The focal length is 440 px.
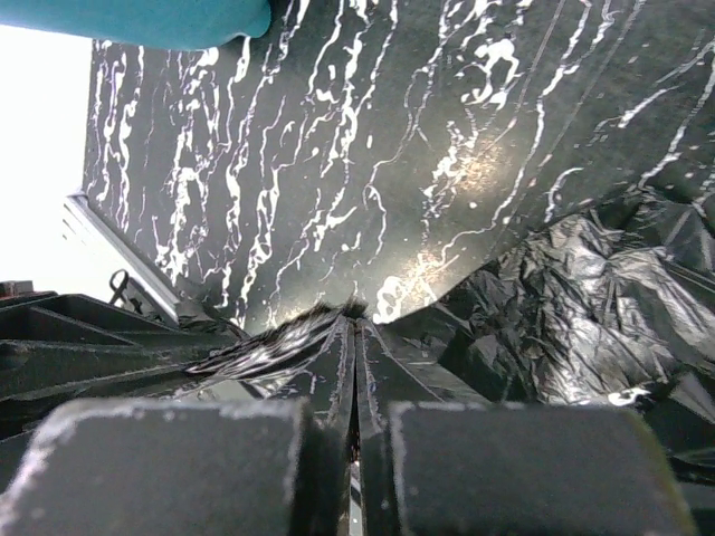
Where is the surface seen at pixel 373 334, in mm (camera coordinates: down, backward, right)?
(18, -125, 3)

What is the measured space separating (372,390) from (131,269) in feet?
2.087

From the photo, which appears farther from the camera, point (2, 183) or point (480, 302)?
point (2, 183)

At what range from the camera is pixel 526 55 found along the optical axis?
280 millimetres

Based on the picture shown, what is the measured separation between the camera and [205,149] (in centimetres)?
48.3

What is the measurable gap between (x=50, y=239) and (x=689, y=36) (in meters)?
0.881

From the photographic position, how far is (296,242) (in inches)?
17.00

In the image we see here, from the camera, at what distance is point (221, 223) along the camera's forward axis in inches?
19.43

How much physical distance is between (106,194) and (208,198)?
0.798ft

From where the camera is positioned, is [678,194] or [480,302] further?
[480,302]

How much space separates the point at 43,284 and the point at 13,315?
0.767 meters

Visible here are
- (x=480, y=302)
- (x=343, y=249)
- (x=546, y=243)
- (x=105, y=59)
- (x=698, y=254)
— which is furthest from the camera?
(x=105, y=59)

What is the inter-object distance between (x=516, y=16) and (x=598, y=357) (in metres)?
0.230

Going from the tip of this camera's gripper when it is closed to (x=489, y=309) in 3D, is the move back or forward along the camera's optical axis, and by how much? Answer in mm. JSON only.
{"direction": "forward", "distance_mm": 171}

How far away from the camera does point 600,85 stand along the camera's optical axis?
0.260 meters

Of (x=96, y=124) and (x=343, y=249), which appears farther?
(x=96, y=124)

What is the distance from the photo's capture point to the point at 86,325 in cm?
17.0

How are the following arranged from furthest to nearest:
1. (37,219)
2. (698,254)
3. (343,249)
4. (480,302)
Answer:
(37,219), (343,249), (480,302), (698,254)

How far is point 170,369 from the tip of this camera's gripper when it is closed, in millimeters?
74

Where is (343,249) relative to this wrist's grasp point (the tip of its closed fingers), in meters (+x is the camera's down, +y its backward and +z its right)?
(-0.040, -0.251, -0.015)

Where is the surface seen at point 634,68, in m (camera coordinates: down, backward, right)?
(-0.118, -0.249, 0.157)

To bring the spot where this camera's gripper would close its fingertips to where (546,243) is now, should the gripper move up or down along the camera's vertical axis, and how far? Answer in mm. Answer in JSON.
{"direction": "up", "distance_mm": 39}

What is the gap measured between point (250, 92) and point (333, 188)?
5.33 inches

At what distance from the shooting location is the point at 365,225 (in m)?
0.380

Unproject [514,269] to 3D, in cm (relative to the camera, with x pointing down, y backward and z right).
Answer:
(-0.2, -31.1, 10.8)

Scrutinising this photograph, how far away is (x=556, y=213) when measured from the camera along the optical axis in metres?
0.290

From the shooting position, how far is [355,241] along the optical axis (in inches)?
15.35
